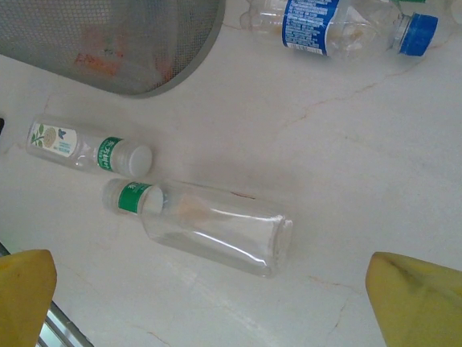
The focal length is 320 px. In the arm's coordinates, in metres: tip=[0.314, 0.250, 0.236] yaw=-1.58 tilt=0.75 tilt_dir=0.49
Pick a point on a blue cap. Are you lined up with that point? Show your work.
Blue cap: pixel (421, 30)
Where the gripper would land if lowered vertically: (306, 227)
Offset right in the picture: about 0.097 m
Offset up in the picture: about 0.152 m
Picture right, in the arm's axes = (cos(yaw), sin(yaw)) = (cos(-1.58), sin(-1.58)) = (-0.009, -1.000)
Picture up, in the arm's axes = (-sin(yaw), cos(yaw)) = (1.000, -0.009)
Move = offset right * picture right + offset up * picture up = 0.097 * (-0.009, -1.000) + 0.152 * (1.000, -0.009) = (0.151, -0.098) m
New position = tip + move = (0.314, 0.250) + (0.151, -0.098) = (0.465, 0.152) m
Distance to move = sqrt(0.151^2 + (-0.098)^2) = 0.180 m
Lined up (within 0.02 m)? 0.180 >= 0.02, so no
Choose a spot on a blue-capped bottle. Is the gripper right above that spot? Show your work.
Blue-capped bottle: pixel (342, 22)
Where the gripper would land if lowered vertically: (306, 227)
Offset right in the picture: about 0.042 m
Offset up in the picture: about 0.164 m
Picture right, in the arm's axes = (cos(yaw), sin(yaw)) = (cos(-1.58), sin(-1.58)) = (-0.009, -1.000)
Picture up, in the arm's axes = (-sin(yaw), cos(yaw)) = (1.000, -0.009)
Move = offset right * picture right + offset up * picture up = 0.042 * (-0.009, -1.000) + 0.164 * (1.000, -0.009) = (0.164, -0.043) m
New position = tip + move = (0.314, 0.250) + (0.164, -0.043) = (0.478, 0.207) m
Distance to move = sqrt(0.164^2 + (-0.043)^2) = 0.170 m
Lined up (within 0.02 m)? 0.170 >= 0.02, so no
